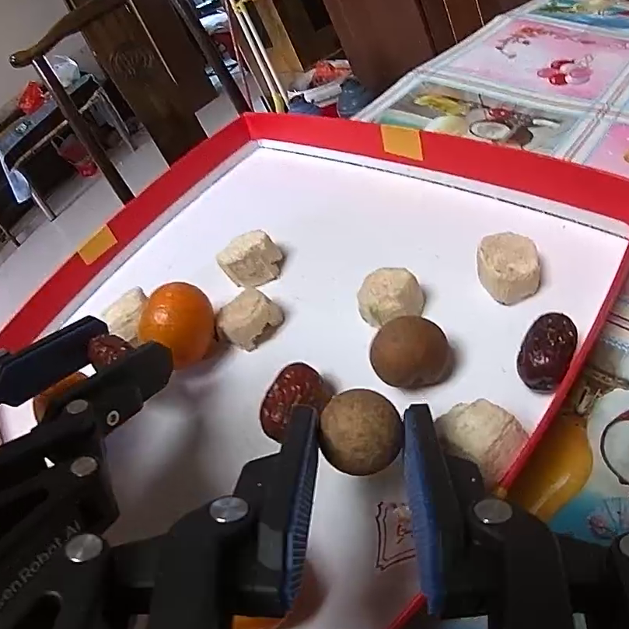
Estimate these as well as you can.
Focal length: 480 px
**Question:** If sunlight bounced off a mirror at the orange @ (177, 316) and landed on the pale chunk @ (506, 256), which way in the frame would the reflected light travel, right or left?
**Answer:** right

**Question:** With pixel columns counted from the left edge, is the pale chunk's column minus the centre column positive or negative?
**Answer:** positive

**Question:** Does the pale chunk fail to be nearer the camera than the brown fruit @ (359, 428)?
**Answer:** yes

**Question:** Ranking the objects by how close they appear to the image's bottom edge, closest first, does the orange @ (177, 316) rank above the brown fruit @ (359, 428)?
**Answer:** no

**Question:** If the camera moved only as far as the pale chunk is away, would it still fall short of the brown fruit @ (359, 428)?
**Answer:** no

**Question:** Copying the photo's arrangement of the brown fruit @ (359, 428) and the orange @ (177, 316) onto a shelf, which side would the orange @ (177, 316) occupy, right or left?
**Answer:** left

